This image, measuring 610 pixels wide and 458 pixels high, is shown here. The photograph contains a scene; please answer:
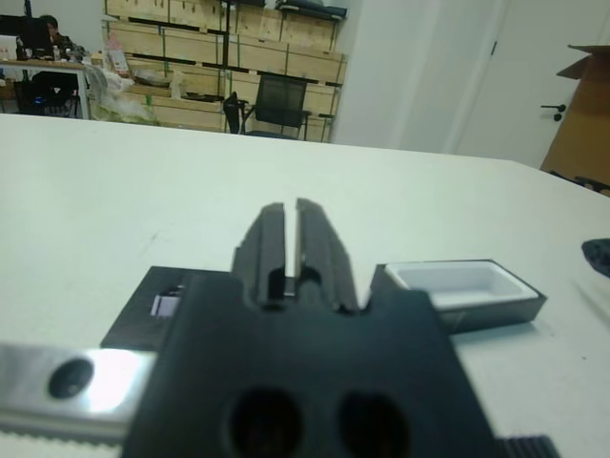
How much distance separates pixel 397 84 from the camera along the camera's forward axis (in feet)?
7.362

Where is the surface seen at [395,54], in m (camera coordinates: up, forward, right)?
(1.344, 2.147, 0.818)

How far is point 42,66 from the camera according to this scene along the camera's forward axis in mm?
2180

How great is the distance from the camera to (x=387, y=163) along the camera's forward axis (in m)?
0.569

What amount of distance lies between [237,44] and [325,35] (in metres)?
0.734

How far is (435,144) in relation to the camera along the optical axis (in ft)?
8.169

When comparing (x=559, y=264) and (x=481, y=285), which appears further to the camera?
(x=559, y=264)

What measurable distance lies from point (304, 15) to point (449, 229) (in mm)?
2540

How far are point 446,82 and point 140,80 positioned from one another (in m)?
2.458

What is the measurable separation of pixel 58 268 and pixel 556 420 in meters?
0.286

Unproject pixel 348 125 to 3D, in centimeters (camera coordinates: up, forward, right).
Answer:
(88.3, 236.6, 50.6)

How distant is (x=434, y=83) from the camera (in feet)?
7.401

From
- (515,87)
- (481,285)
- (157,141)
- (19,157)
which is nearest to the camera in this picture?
(481,285)

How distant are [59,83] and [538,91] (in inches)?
148.14

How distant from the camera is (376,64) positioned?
2.173 metres

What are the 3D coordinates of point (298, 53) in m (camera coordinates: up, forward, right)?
(1.371, 2.184, 0.082)

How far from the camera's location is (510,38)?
1989 mm

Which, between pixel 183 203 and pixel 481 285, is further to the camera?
pixel 183 203

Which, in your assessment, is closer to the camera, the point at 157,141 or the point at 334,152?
the point at 157,141

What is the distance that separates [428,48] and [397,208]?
2434 millimetres

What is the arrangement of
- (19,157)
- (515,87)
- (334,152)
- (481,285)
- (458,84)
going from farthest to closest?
(458,84) > (515,87) > (334,152) > (19,157) > (481,285)

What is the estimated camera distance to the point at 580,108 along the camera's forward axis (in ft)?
4.592

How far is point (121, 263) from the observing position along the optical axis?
0.620 feet
